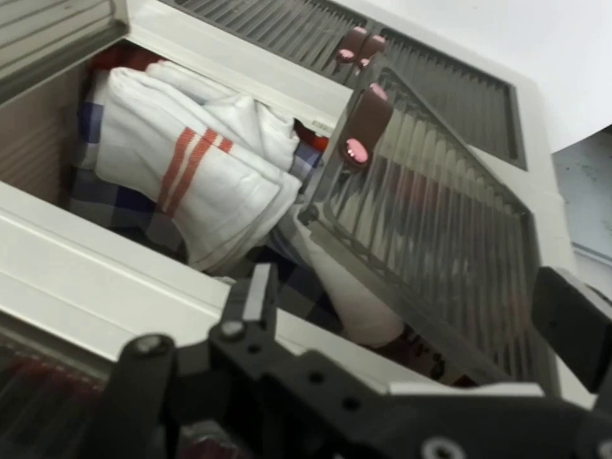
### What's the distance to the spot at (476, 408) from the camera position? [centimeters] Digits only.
9.2

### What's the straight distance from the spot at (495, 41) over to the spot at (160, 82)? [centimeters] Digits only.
47.0

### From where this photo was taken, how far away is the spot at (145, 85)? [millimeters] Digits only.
361

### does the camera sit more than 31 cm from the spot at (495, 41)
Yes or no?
yes

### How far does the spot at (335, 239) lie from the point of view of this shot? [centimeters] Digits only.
23.2

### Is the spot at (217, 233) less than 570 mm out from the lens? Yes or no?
yes

